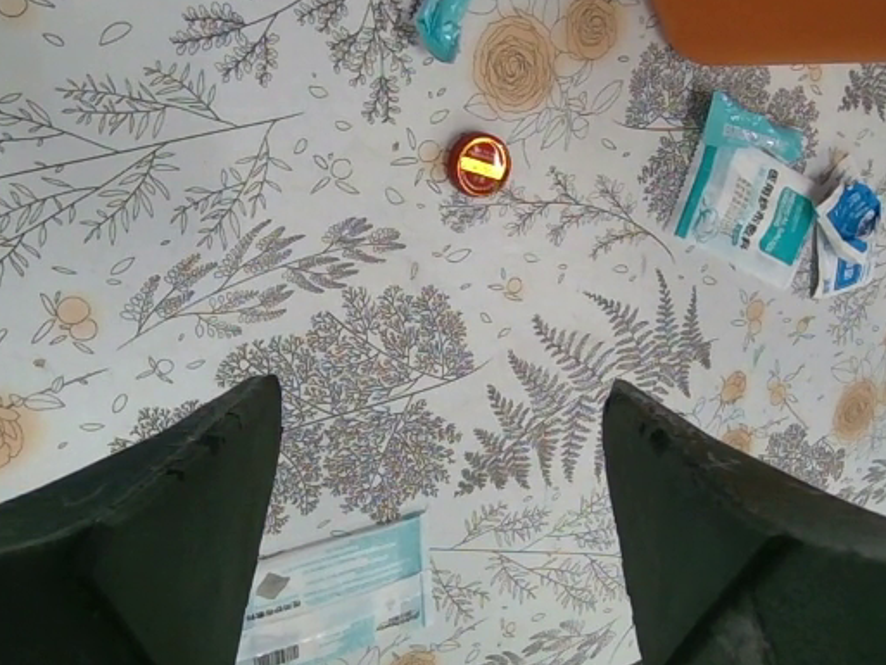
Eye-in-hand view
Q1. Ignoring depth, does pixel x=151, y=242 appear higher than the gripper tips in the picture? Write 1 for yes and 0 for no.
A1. 1

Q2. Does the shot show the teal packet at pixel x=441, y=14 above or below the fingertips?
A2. above

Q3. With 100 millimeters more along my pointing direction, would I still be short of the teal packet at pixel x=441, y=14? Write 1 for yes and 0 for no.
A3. 1

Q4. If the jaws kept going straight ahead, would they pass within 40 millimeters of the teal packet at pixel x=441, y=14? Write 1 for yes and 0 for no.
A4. 1

